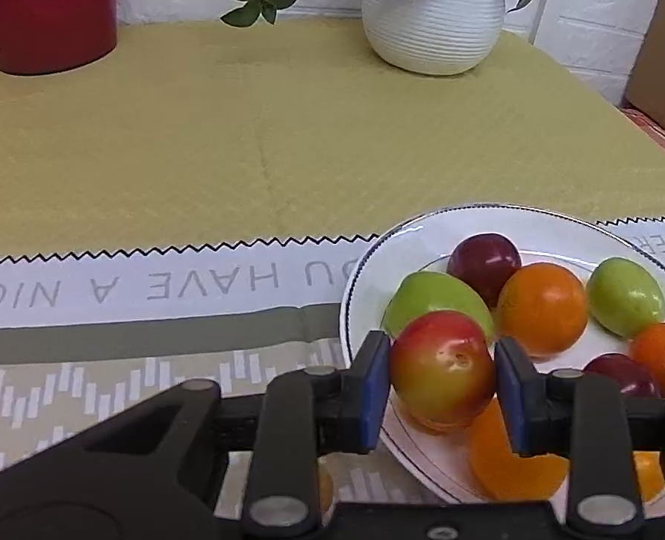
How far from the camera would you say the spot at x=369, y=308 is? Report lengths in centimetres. 24.6 centimetres
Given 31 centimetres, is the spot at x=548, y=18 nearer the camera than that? no
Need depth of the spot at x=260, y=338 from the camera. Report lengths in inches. 10.2 inches
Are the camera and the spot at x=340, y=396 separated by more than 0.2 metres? no
